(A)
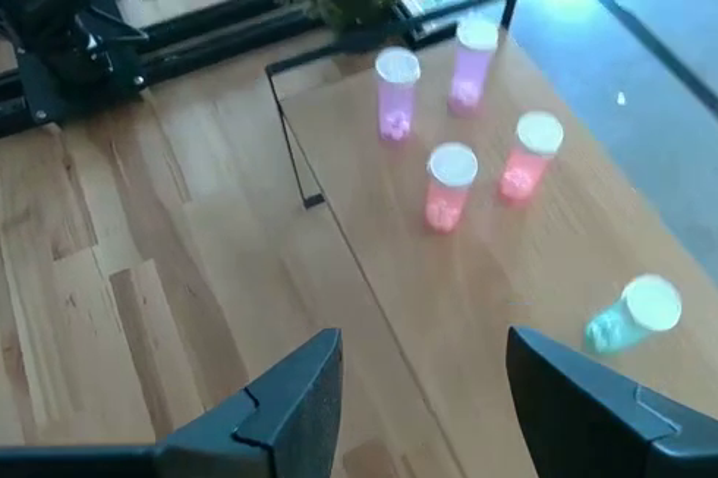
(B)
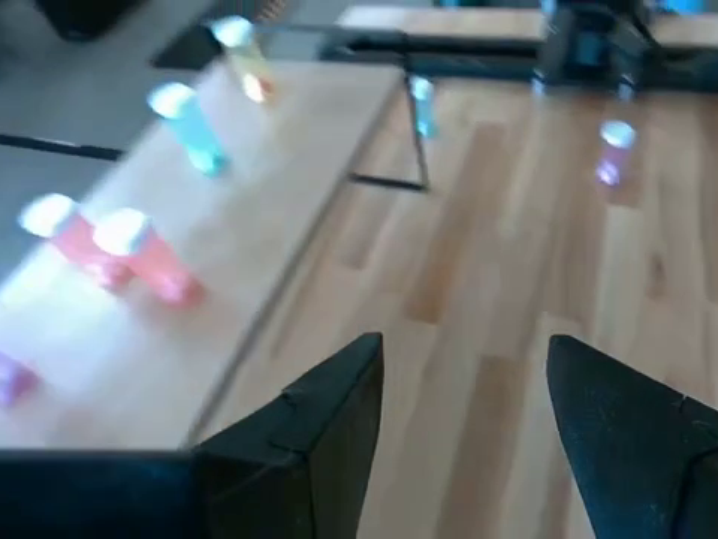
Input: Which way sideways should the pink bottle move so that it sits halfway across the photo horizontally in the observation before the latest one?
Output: Left
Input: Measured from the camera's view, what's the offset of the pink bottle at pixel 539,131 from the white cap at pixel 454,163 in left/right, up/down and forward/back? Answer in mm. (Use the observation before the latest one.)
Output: 50 mm right, 21 mm up and 9 mm forward
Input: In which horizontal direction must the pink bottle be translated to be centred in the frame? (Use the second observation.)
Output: Right
